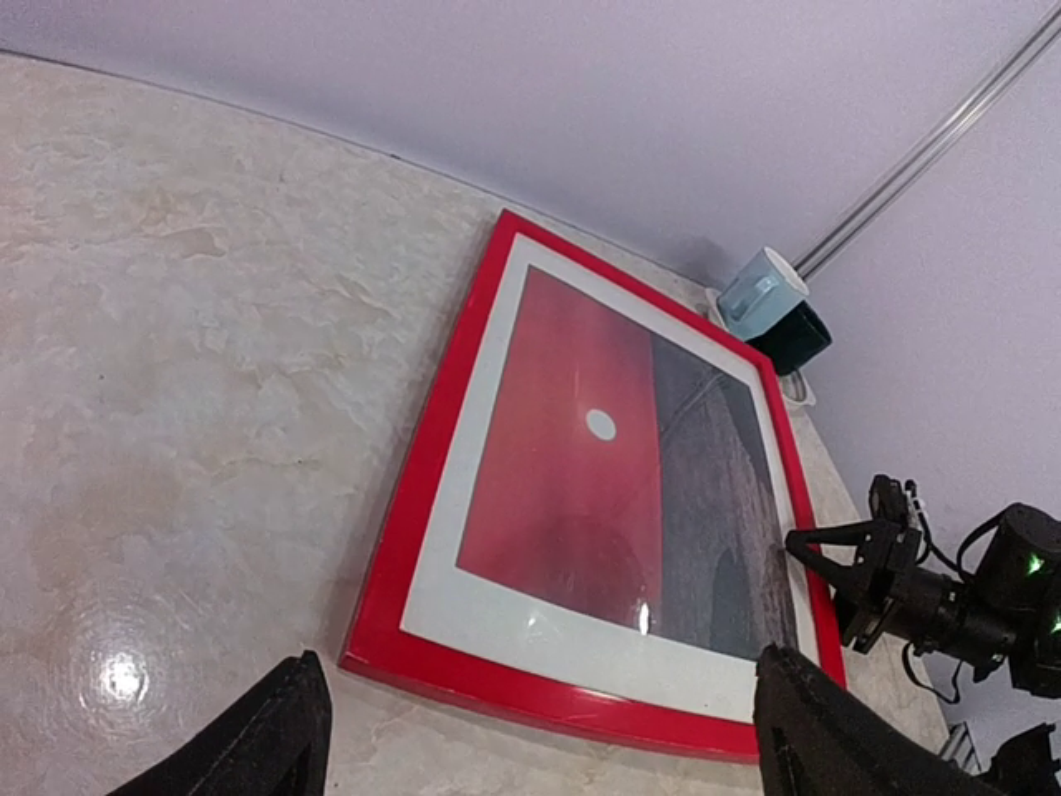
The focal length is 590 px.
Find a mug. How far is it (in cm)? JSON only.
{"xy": [768, 289], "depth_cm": 65.3}
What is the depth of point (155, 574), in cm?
20.3
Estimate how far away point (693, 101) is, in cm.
58.3
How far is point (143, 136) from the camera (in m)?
0.34
